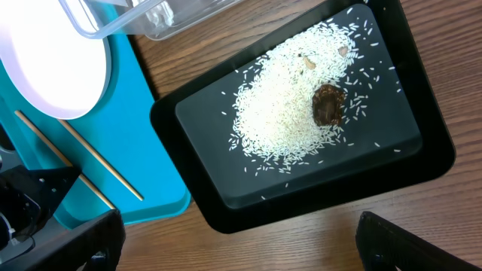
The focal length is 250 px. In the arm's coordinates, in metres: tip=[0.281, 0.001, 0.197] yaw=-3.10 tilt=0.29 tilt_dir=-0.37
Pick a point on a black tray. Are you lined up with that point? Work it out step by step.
Black tray: pixel (444, 150)
Going straight down, the gripper lands at: (286, 113)
Offset right in the picture ≈ 0.149 m
Offset up in the picture ≈ -0.020 m
Picture right, in the arm's axes = (cos(yaw), sin(yaw)) = (cos(-3.10), sin(-3.10)) = (-0.999, -0.042)
Picture up, in the arm's axes = (-sin(yaw), cos(yaw)) = (0.042, -0.999)
Move = offset right × picture right + offset up × picture up = 0.149 × (-0.999, -0.042) + (-0.020) × (0.042, -0.999) = (-0.150, 0.014) m
Goal = tip + move = (0.281, 0.001) + (-0.150, 0.014) = (0.131, 0.015) m
Distance to move = √((-0.150)² + 0.014²) = 0.151 m
Lined up (within 0.02 m)? 0.151 ≥ 0.02, so no
